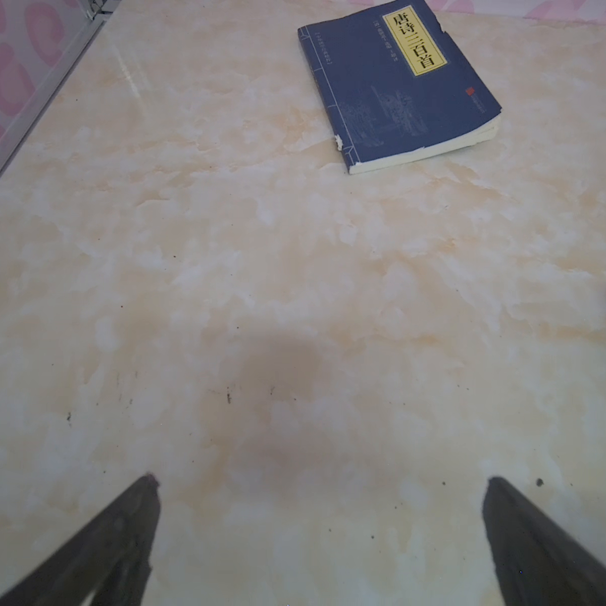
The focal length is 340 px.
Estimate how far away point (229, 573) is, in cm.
17.2
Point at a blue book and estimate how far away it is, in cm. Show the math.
Position in the image: (409, 102)
Edges: (324, 103), (468, 62)
Span in pixels = √((468 - 324)² + (103 - 62)²) = 150 px
True span ≈ 13.1 cm
Distance = focal length · true span / span in pixels = 340 · 13.1 / 150 = 29.7 cm
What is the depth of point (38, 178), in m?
0.279
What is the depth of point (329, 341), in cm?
22.2
